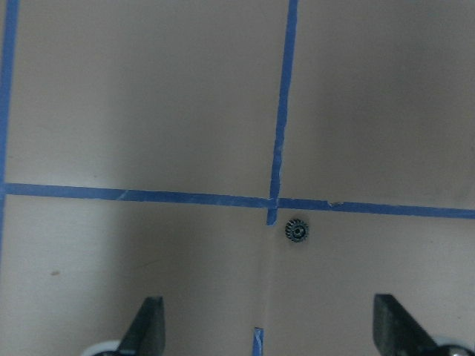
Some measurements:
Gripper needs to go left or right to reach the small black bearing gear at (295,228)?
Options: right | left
right
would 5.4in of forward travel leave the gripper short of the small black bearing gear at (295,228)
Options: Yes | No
Yes
